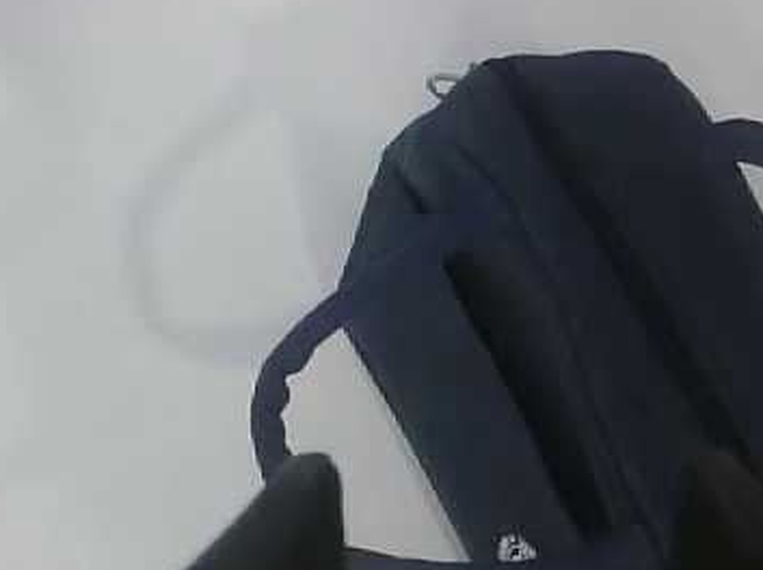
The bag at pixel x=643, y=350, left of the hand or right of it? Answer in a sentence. For alignment with the bag at pixel x=643, y=350, the direction of travel is right.
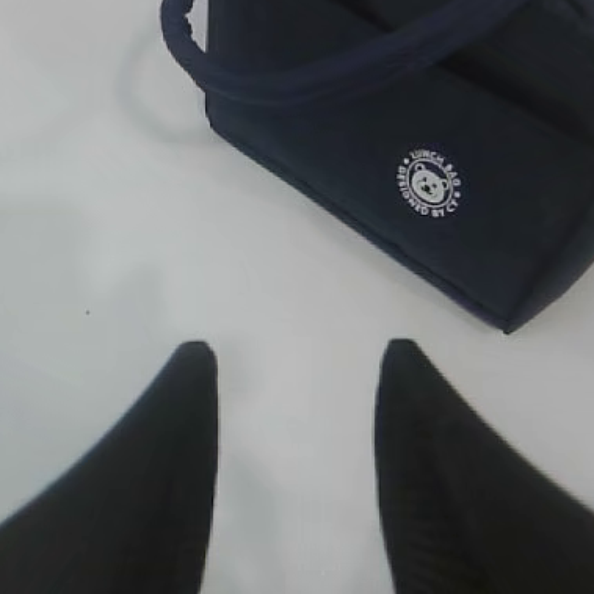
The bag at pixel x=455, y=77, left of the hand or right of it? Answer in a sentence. For alignment with the bag at pixel x=455, y=77, the direction of travel is right.
